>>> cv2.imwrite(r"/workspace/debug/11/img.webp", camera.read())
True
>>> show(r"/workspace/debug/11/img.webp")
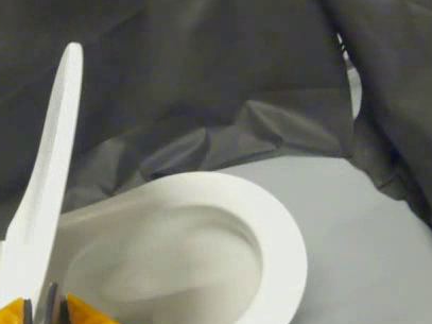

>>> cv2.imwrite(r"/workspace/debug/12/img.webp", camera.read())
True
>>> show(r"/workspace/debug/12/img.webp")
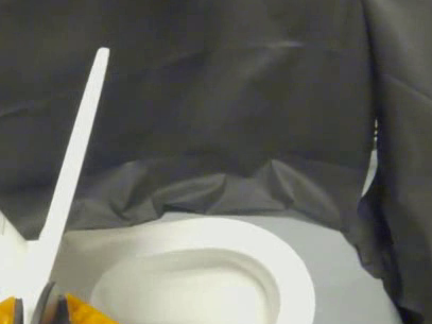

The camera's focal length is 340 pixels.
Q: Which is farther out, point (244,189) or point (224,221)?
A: Point (244,189)
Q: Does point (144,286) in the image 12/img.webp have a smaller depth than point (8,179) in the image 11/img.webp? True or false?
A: True
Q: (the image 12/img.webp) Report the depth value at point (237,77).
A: Roughly 96.5 centimeters
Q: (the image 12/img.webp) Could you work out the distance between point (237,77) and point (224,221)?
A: Roughly 56.0 centimeters
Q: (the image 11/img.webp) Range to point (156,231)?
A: Roughly 53.4 centimeters
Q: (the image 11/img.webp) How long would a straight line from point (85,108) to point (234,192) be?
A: Roughly 64.3 centimeters
